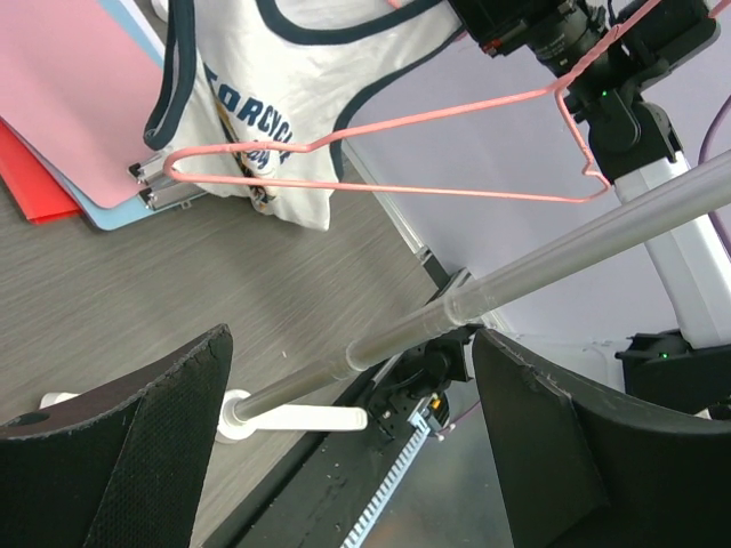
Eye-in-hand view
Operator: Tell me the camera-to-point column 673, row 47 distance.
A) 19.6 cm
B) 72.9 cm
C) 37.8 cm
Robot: C
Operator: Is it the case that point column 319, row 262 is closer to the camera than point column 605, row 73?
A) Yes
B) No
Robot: B
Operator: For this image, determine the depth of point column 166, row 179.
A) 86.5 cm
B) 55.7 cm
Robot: B
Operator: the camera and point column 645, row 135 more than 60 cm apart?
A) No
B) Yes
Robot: A
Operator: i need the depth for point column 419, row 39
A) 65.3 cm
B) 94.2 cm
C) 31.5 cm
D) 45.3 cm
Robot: D
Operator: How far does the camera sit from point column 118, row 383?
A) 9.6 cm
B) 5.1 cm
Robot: A
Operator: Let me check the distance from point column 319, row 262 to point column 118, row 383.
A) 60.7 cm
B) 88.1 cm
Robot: A
